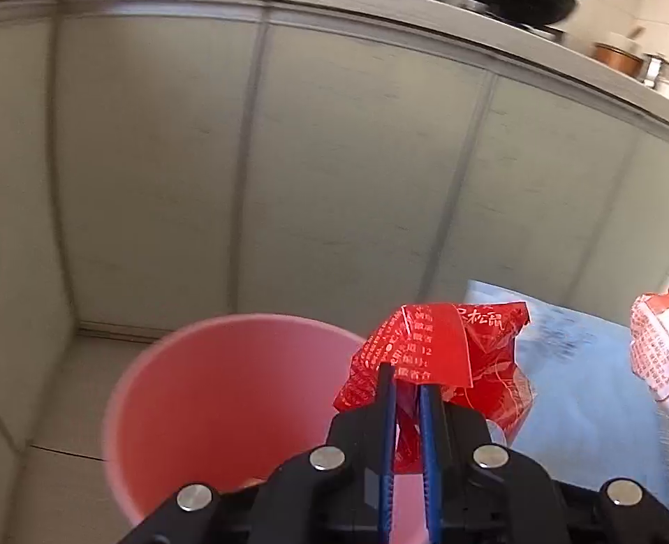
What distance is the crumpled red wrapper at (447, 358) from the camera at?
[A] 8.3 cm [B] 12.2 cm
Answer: B
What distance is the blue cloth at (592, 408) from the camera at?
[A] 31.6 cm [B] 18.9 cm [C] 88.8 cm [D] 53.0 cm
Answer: A
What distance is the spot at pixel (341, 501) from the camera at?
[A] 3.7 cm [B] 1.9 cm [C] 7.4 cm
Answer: C
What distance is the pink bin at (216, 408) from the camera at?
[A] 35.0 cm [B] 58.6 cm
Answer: A
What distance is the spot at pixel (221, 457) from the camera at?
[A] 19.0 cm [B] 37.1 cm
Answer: B
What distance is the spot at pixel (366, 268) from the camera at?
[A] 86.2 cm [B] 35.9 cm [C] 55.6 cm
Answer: A
